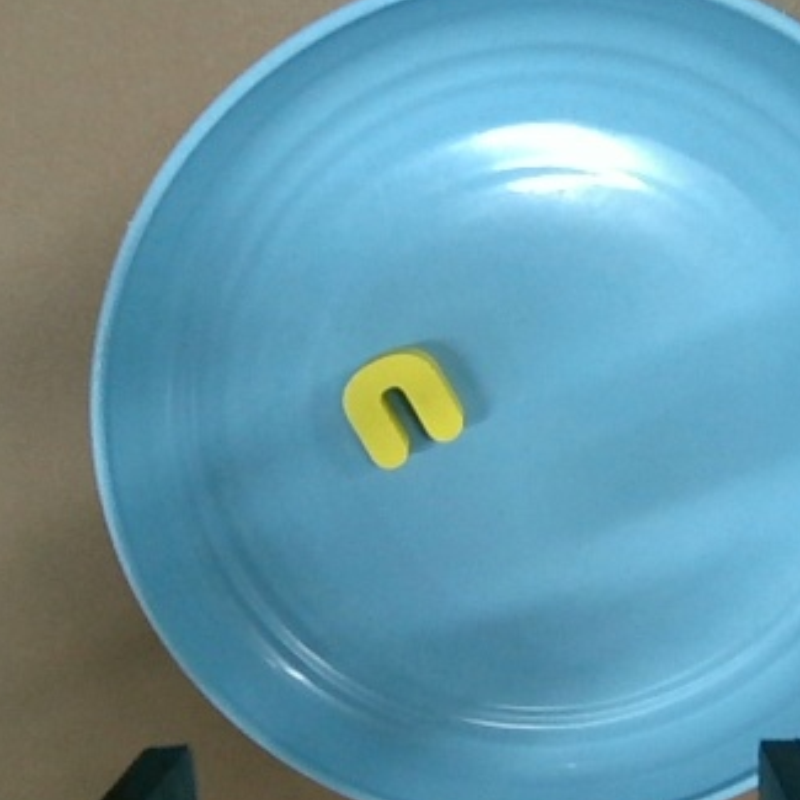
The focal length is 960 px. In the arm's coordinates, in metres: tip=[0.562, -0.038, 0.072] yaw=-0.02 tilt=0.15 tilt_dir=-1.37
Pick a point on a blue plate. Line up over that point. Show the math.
Blue plate: pixel (680, 257)
Where the gripper would land: (484, 574)
Error right in the picture: about 0.047 m
Error up in the picture: about 0.076 m
Picture right, in the arm's axes = (cos(yaw), sin(yaw)) = (cos(-0.02), sin(-0.02)) = (1.000, -0.020)
Picture up, in the arm's axes = (-sin(yaw), cos(yaw)) = (0.020, 1.000)
Move = error right * picture right + error up * picture up = 0.047 * (1.000, -0.020) + 0.076 * (0.020, 1.000) = (0.049, 0.075) m
New position = tip + move = (0.562, -0.038) + (0.049, 0.075) = (0.611, 0.037) m
Distance to move = sqrt(0.049^2 + 0.075^2) = 0.090 m
Lined up before the move (within 0.02 m)? 0.090 >= 0.02, so no
